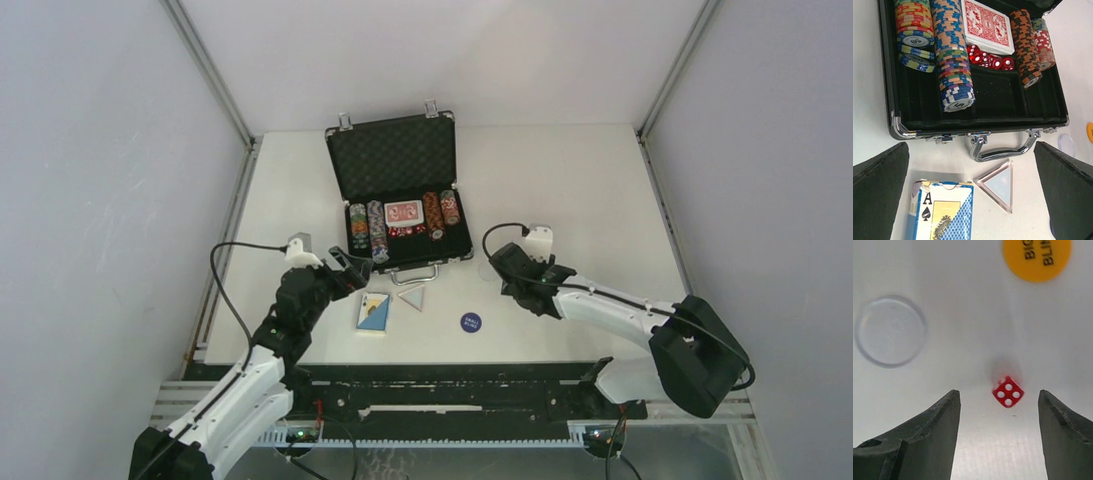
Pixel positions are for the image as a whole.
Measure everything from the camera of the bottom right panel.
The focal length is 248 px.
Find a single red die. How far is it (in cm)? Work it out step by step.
Location: (1008, 392)
Opposite edges: (998, 382), (1017, 402)
Apparent span = √((1017 - 998)² + (402 - 382)²) = 28 px
Actual span ≈ 1.9 cm
Distance = focal length × actual span / apparent span = 248 × 1.9 / 28 = 16.8 cm
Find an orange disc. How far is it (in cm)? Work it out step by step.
Location: (1036, 251)
Opposite edges: (1003, 255), (1070, 255)
Apparent span = 1070 - 1003 = 67 px
Actual span ≈ 4.8 cm
Distance = focal length × actual span / apparent span = 248 × 4.8 / 67 = 17.8 cm
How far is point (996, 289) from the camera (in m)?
0.18
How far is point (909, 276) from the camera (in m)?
0.18
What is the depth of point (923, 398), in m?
0.19
